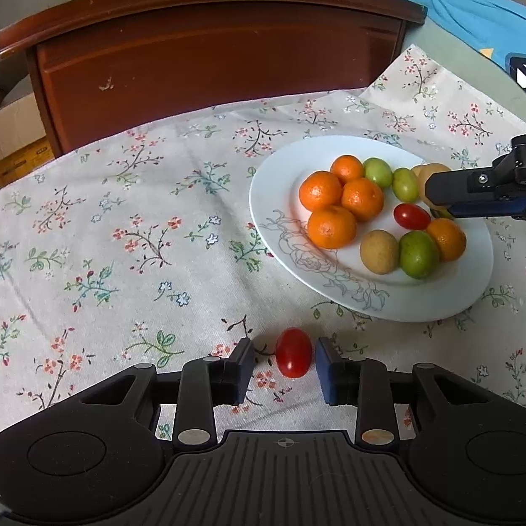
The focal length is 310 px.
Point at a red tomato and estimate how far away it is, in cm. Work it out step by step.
Location: (294, 346)
Edges: (293, 327), (293, 377)
Span in the image = 377 - 327 = 50 px
True span ≈ 2.7 cm
Distance = focal length * true span / span in the image = 310 * 2.7 / 50 = 16.7 cm
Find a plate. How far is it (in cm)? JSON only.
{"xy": [338, 274], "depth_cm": 19.7}
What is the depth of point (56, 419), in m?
0.05
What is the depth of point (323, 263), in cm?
20.1
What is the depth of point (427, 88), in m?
0.35
